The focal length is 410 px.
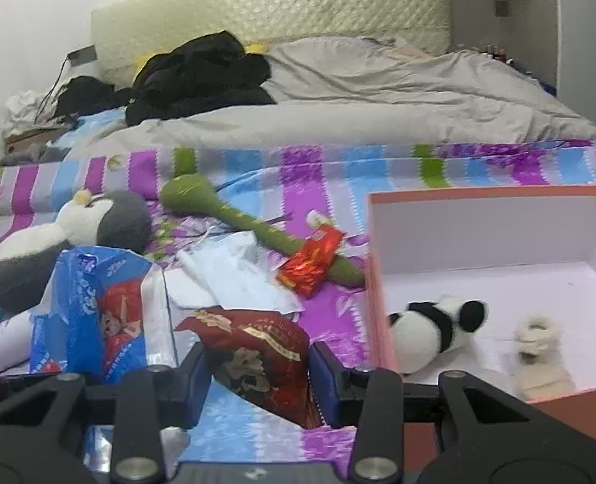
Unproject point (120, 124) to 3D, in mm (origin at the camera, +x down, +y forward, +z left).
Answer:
(-370, 1149, 547)

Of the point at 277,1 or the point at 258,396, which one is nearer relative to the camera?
the point at 258,396

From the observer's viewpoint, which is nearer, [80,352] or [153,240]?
[80,352]

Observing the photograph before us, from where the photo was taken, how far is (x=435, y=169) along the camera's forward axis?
2.384ft

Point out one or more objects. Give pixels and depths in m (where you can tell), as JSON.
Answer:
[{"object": "green plush stick", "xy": [240, 222], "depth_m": 0.627}, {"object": "grey duvet", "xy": [361, 101]}, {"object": "small cream plush", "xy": [540, 348], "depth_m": 0.358}, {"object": "dark red snack bag", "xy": [257, 354], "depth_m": 0.132}, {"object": "small panda plush", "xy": [433, 326], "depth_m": 0.367}, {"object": "small red packet", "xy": [312, 260], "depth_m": 0.523}]

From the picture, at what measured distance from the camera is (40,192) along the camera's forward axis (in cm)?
78.1

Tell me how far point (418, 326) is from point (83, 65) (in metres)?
2.197

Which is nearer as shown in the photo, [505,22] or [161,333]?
[161,333]

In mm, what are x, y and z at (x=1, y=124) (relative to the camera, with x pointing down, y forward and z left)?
(-586, 1526, 1409)

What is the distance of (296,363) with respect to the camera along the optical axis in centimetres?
13.3

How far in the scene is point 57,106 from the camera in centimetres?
163.8

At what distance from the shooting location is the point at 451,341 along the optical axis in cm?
36.8

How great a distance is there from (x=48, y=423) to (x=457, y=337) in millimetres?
377

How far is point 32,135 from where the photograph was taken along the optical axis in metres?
1.537

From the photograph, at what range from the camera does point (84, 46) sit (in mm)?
1793

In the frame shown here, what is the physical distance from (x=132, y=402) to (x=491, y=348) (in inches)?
15.96

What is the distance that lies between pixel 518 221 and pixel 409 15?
1.726 meters

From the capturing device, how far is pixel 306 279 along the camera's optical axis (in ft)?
1.658
